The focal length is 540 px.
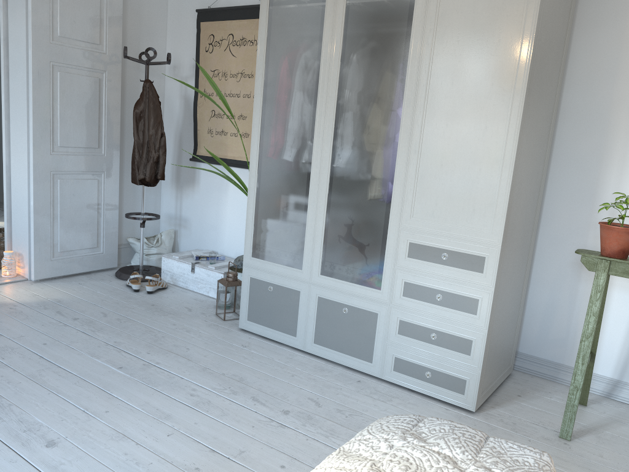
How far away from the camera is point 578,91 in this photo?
2.73m

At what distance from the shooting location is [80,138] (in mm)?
3839

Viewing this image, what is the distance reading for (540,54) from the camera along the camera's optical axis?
2267 millimetres

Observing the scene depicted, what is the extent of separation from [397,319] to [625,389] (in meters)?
1.23

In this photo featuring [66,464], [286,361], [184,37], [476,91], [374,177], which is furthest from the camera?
[374,177]

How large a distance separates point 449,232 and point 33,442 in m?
1.84

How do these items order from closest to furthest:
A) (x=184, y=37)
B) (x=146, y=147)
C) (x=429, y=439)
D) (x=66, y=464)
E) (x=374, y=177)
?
(x=429, y=439) → (x=66, y=464) → (x=146, y=147) → (x=184, y=37) → (x=374, y=177)

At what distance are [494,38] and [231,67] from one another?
2243mm

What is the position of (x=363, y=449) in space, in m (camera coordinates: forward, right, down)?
(1.06, 0.09, 0.39)

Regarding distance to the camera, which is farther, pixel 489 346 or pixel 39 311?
pixel 39 311

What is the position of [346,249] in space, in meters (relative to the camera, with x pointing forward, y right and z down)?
(5.19, 0.31, 0.03)

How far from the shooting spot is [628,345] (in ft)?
8.96

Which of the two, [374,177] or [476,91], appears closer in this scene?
[476,91]

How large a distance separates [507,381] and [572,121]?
137cm

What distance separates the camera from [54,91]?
3634 millimetres

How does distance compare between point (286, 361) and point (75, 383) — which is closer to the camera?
point (75, 383)

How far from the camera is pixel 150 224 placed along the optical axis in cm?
458

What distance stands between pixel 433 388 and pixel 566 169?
51.8 inches

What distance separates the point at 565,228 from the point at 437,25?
4.12 ft

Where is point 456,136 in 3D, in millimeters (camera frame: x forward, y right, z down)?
(2363, 614, -477)

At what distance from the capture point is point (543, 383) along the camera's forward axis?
2865 millimetres

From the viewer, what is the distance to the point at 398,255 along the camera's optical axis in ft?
8.46

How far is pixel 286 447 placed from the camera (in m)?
2.06
